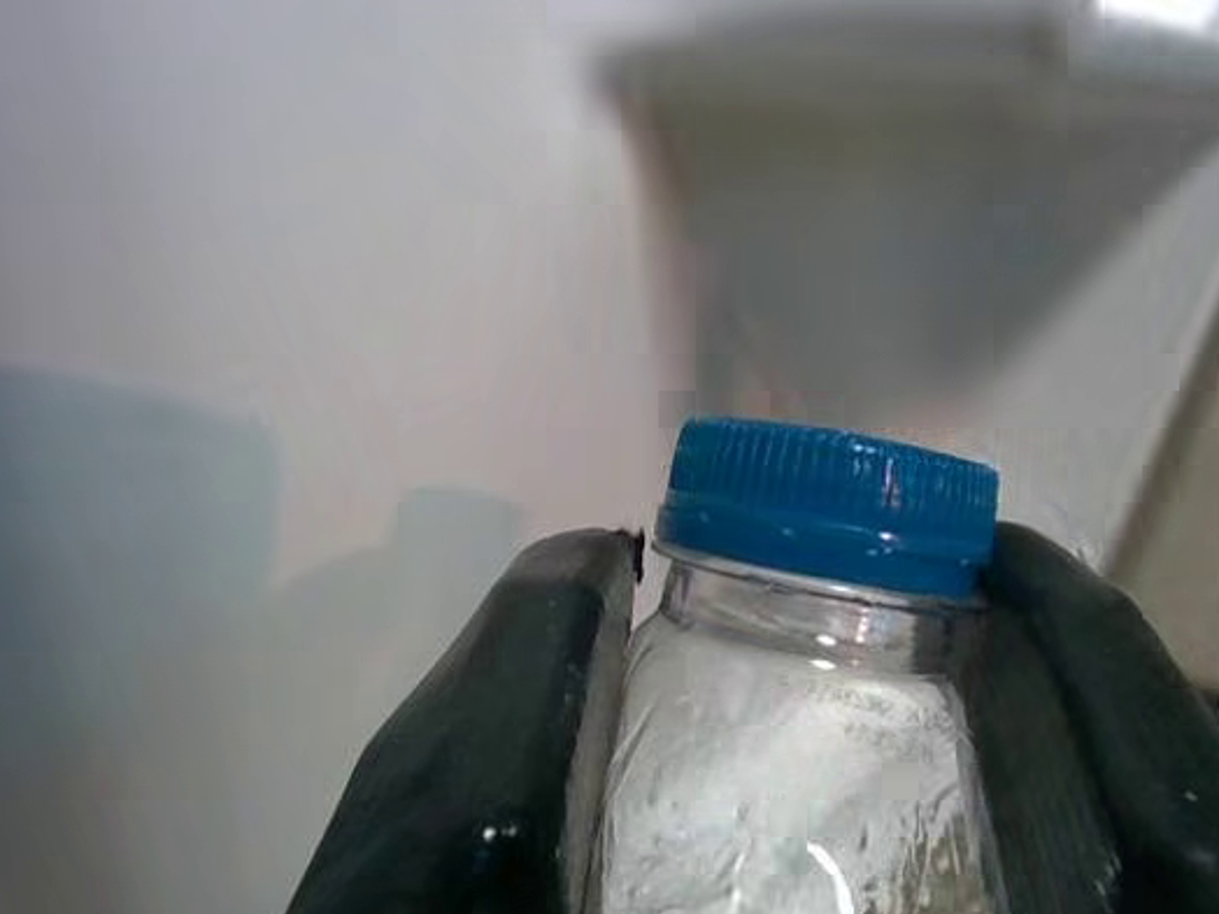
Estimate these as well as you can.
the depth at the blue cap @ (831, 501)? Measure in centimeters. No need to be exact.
8 cm.
